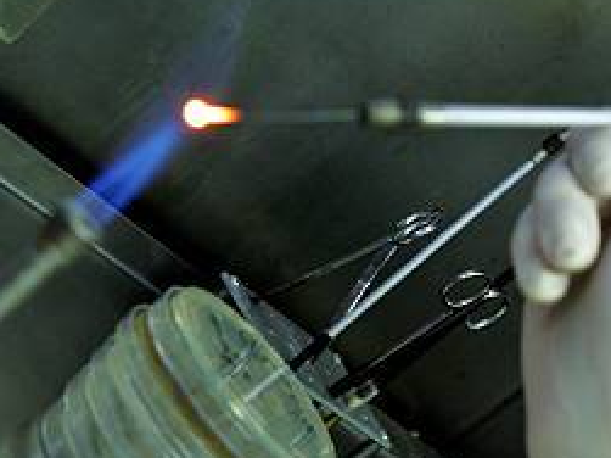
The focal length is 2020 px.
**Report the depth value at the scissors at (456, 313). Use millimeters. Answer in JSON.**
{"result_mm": 691}

